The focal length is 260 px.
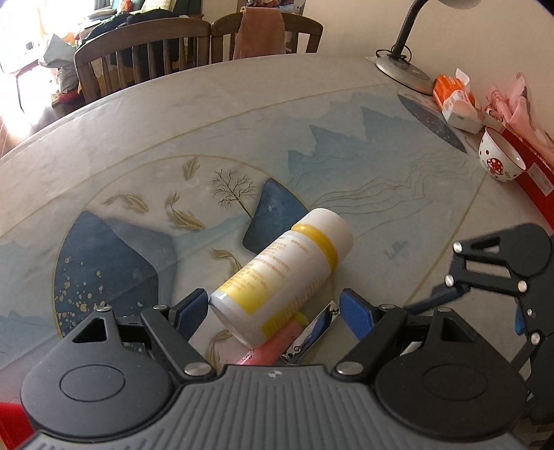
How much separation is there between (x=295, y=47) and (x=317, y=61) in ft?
1.631

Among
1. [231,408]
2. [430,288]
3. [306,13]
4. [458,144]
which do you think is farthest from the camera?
[306,13]

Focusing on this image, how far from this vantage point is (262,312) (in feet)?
0.468

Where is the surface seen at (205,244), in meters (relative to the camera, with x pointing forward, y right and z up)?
(0.206, -0.055, -0.011)

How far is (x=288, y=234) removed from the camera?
0.569ft

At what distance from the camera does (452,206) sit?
0.284m

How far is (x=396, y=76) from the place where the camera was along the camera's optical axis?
50.6 centimetres

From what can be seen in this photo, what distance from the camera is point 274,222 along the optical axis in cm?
22.8

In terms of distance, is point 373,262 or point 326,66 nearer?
point 373,262

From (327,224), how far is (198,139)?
0.608 feet

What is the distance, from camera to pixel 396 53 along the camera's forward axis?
0.523m

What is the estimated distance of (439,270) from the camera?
22.7cm

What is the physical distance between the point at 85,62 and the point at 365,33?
0.948 m

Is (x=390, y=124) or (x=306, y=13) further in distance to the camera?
(x=306, y=13)

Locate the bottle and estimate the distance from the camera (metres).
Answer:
(287, 277), 0.154 metres

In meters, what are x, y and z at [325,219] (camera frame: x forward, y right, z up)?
(0.181, 0.036, 0.008)

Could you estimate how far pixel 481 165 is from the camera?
1.228ft

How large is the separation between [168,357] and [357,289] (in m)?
0.173
